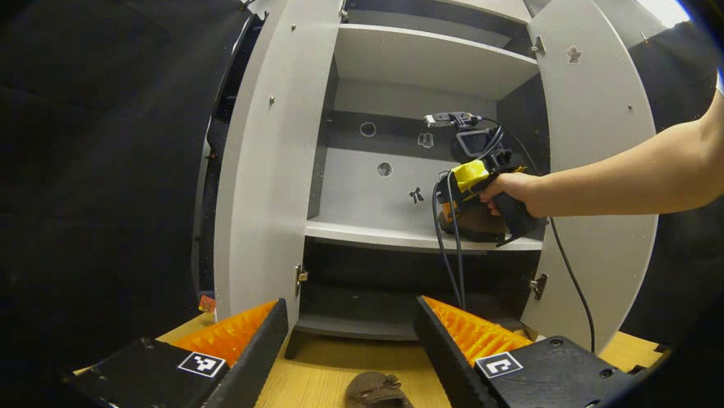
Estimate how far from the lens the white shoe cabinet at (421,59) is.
50 cm
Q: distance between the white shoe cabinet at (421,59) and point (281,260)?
55 cm
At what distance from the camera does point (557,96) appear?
35 cm
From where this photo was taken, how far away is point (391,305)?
52 cm
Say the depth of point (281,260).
29 cm
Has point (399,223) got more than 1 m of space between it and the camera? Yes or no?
no
